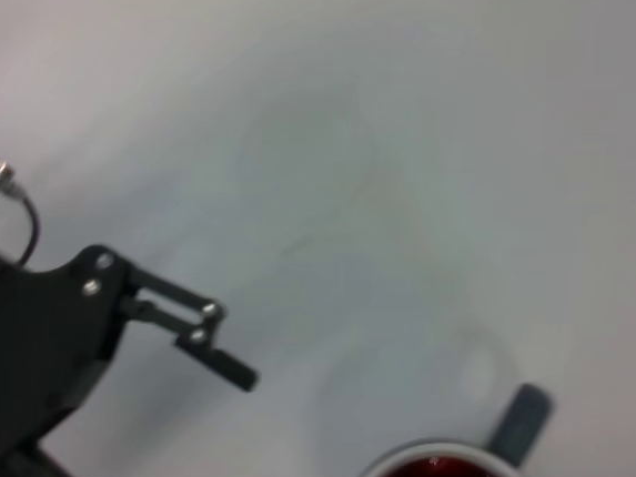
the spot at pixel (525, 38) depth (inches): 15.5
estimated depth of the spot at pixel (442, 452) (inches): 10.0
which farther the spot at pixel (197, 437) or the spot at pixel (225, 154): spot at pixel (225, 154)
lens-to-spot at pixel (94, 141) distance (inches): 16.7
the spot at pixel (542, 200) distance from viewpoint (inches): 14.1
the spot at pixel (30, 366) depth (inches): 8.6
